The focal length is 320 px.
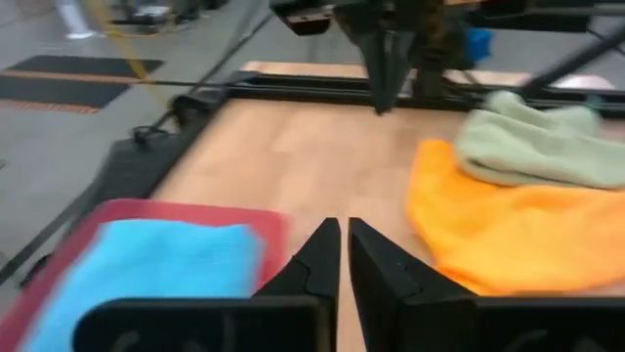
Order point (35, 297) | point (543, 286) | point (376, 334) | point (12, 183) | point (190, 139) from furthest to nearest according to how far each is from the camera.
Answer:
point (12, 183) > point (190, 139) > point (543, 286) > point (35, 297) > point (376, 334)

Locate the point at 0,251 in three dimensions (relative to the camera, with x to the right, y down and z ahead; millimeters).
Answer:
(-1396, 324, 1391)

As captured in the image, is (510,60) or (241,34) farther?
(241,34)

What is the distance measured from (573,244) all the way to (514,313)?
36.7cm

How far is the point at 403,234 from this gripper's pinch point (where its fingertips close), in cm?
25.9

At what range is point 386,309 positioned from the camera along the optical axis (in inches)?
2.64

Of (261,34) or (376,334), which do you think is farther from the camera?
(261,34)

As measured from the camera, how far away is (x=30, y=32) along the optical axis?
12.540 ft

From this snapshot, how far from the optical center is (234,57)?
2995 millimetres

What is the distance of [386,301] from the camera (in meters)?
0.067

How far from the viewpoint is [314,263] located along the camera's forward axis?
7.2 cm

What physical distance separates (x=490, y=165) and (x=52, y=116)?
2910 millimetres

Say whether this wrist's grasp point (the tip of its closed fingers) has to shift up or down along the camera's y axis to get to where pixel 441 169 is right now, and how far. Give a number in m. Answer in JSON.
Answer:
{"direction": "up", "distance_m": 0.031}

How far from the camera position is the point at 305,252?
7.7 centimetres

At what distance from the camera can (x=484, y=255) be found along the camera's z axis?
299mm

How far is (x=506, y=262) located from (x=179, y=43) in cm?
383.0

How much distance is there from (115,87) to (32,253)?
172.9cm

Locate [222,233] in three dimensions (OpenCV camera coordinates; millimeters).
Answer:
(-65, 38, 221)

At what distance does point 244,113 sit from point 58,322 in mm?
434

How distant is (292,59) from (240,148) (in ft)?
8.620

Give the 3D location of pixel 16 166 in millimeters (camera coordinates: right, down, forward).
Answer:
(-1771, -71, 1853)

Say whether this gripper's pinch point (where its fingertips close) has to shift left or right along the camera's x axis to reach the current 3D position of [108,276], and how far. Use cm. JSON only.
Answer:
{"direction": "left", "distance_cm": 13.9}

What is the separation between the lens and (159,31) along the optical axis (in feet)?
12.182

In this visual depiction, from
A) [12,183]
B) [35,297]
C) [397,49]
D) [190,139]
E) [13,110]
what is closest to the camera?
[397,49]

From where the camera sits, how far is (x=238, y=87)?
60.1 centimetres

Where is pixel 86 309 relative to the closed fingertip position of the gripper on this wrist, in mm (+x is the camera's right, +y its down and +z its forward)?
(-142, 56, 71)

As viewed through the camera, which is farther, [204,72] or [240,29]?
[240,29]
